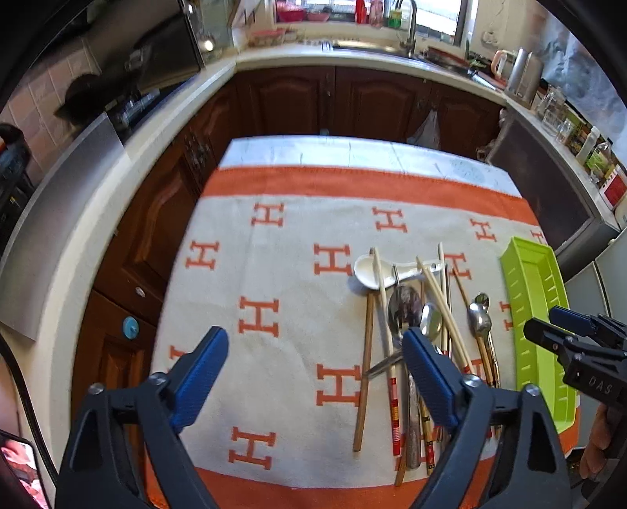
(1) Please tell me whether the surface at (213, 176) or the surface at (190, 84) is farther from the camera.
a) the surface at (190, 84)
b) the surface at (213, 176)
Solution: a
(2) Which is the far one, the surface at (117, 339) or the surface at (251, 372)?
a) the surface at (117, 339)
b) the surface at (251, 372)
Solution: a
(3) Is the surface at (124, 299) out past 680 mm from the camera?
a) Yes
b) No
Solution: b
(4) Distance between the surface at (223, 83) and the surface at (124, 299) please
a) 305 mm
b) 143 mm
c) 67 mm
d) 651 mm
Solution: d
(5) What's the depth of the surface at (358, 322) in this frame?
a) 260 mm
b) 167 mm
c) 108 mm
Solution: a
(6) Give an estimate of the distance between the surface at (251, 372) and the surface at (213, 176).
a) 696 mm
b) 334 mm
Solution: b
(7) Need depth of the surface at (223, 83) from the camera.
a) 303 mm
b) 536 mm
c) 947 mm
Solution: b
